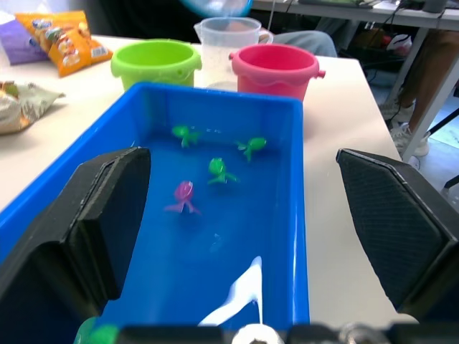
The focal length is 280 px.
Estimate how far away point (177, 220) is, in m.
0.244
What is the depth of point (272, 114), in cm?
30.4
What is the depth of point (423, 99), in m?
1.233
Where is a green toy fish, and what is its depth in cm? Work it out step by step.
Pixel: (181, 132)
Edge pixels: (172, 130), (196, 143)
Span in pixels = √((196 − 172)² + (143 − 130)²) = 27 px
True span ≈ 3.3 cm
Depth = focal length × true span ÷ span in pixels = 280 × 3.3 ÷ 27 = 34.2 cm
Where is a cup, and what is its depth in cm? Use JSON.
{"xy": [138, 59], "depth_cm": 39.3}
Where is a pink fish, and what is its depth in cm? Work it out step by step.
Pixel: (183, 191)
Edge pixels: (182, 211), (184, 181)
Span in pixels = √((184 − 182)² + (211 − 181)²) = 30 px
True span ≈ 2.9 cm
Depth = focal length × true span ÷ span in pixels = 280 × 2.9 ÷ 30 = 27.1 cm
